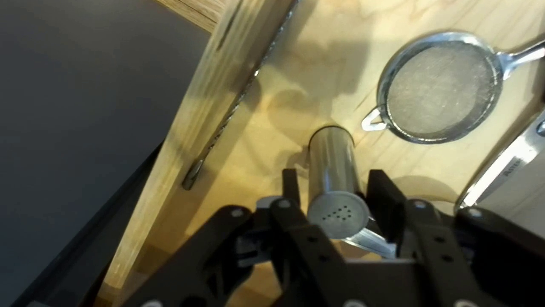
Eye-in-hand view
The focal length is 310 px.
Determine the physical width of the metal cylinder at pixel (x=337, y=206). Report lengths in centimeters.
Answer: Around 3cm, I'd say.
